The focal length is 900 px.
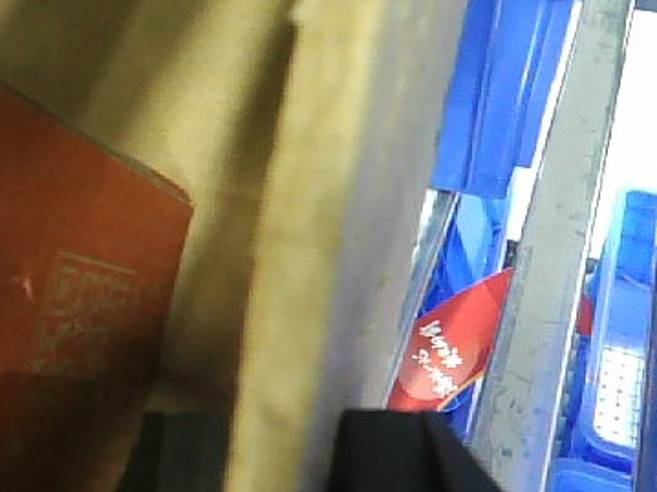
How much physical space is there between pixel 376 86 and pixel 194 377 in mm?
192

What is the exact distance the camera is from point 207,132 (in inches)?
10.81

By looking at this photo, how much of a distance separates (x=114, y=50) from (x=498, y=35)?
254 mm

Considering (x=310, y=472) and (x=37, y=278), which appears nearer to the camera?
(x=310, y=472)

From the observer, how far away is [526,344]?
0.490 meters

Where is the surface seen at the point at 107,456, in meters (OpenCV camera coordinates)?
(-0.058, 0.055, 0.234)

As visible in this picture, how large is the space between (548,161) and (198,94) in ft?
1.071

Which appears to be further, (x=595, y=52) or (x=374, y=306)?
(x=595, y=52)

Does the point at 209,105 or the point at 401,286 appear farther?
the point at 209,105

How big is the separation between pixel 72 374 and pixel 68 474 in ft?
0.091

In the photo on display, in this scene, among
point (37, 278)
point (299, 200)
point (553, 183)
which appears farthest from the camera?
point (553, 183)

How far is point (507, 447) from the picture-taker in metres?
0.455

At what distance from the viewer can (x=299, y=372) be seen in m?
0.073

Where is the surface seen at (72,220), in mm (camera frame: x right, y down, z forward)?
(-53, -5, 183)

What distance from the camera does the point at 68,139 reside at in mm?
170

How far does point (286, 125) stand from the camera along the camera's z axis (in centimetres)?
7.2

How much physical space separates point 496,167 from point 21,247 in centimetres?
49.1

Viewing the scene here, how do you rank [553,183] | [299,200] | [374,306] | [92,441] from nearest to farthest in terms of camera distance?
[299,200] < [374,306] < [92,441] < [553,183]

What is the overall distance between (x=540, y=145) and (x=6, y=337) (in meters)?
0.464

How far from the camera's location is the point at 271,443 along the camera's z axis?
74 millimetres

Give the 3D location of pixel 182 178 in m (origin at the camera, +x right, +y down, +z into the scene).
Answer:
(-0.044, -0.020, 0.270)

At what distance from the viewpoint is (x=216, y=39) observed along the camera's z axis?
28.0 centimetres

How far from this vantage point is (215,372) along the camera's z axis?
0.257 m
